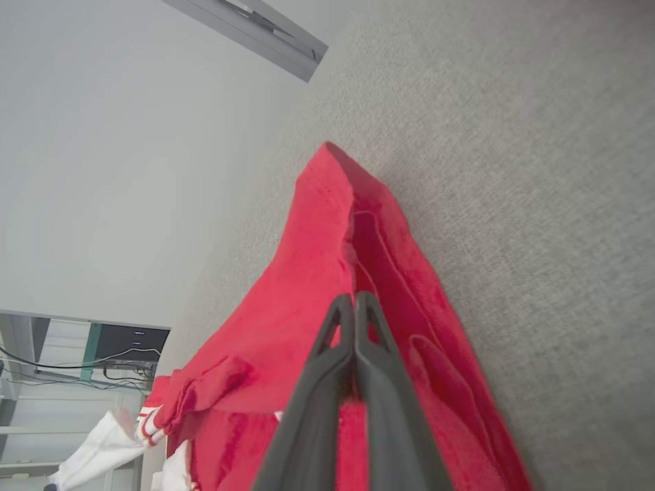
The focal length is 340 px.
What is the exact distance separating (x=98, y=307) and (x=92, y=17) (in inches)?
33.74

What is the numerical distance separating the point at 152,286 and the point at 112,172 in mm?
423

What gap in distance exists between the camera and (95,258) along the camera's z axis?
3.004 feet

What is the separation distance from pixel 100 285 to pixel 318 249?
107.0 cm

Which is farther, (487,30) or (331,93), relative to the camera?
(331,93)

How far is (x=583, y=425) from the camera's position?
0.08 meters

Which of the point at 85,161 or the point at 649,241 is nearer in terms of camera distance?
the point at 649,241

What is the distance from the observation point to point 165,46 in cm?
56.4

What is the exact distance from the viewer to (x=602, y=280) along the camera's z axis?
8.2cm

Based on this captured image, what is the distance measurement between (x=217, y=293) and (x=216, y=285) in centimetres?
1.4

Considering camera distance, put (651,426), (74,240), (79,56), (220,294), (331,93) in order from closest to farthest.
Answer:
(651,426) < (331,93) < (220,294) < (79,56) < (74,240)

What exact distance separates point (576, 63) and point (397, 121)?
0.08 m

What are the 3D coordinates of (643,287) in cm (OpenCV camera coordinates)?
(7.7, 1.0, 7.5)

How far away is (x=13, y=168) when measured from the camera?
69.3 cm

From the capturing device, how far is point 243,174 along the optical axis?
2.499ft

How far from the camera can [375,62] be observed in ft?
0.71

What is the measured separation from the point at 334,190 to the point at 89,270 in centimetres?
103.5

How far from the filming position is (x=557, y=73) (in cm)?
10.9

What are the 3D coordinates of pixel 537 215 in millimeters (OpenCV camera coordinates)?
(65, -10, 102)

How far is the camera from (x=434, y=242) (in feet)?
0.43

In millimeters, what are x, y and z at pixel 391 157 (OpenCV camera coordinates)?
(32, -44, 172)

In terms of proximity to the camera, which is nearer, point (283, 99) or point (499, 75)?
point (499, 75)

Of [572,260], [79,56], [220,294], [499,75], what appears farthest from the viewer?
[79,56]
